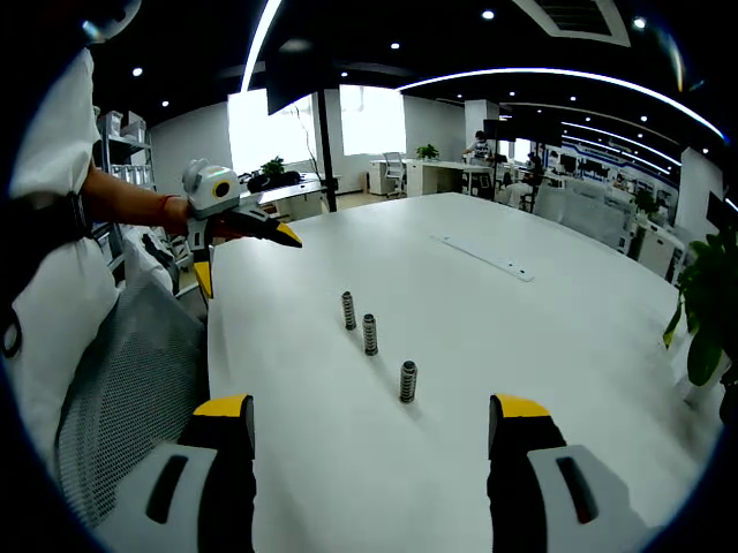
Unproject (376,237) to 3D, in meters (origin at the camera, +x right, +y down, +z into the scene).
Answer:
(0.009, -0.132, 0.656)

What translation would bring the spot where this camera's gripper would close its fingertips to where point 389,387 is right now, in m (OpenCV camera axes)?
(0.014, 0.053, 0.133)

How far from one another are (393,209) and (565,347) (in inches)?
31.14

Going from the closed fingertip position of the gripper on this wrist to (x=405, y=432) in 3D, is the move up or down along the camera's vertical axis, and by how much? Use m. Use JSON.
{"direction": "down", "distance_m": 0.083}

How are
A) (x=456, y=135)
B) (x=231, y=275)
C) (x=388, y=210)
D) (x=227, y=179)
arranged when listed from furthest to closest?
1. (x=456, y=135)
2. (x=388, y=210)
3. (x=231, y=275)
4. (x=227, y=179)

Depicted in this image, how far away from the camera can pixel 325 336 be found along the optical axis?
1.102 feet

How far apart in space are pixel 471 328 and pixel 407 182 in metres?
4.111

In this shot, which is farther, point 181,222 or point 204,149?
point 204,149

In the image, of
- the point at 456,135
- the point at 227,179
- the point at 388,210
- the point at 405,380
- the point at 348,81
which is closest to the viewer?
the point at 405,380

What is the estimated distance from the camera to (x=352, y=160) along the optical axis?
15.232 ft

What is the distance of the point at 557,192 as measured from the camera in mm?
783

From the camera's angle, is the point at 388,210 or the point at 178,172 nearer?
the point at 388,210

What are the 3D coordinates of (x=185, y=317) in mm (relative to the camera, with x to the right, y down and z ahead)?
(-318, 53, 321)

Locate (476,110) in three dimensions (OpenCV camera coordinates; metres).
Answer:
(2.453, -4.170, 4.260)

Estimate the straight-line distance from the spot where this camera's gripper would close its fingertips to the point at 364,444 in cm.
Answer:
11.8

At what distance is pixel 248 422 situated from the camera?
0.290 ft

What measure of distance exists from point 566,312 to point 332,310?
415 mm

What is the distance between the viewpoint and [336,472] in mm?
173

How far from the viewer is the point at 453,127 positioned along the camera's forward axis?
526.9cm

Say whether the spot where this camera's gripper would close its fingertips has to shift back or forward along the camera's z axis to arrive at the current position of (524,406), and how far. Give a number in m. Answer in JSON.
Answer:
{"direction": "back", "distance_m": 0.039}

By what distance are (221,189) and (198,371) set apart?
267 millimetres

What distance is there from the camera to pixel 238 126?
3.160 meters

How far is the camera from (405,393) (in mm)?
231

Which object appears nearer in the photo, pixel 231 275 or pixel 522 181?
pixel 231 275

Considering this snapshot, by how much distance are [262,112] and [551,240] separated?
474.4 centimetres

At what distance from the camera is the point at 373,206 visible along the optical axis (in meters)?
0.967

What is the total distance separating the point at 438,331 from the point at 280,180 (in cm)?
223.5
